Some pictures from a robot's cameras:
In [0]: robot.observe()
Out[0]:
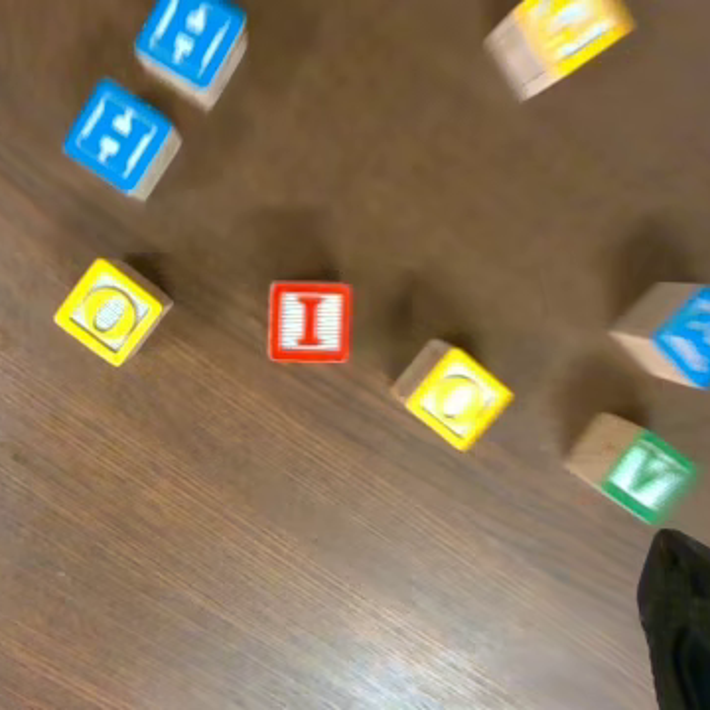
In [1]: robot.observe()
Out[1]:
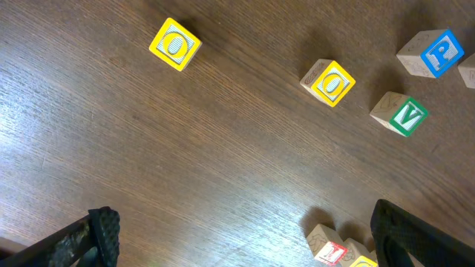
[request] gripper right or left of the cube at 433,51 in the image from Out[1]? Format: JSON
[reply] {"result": "left"}
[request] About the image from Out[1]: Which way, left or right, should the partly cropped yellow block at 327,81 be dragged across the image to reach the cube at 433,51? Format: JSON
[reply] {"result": "right"}
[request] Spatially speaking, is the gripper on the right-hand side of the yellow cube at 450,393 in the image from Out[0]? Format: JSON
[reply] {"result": false}
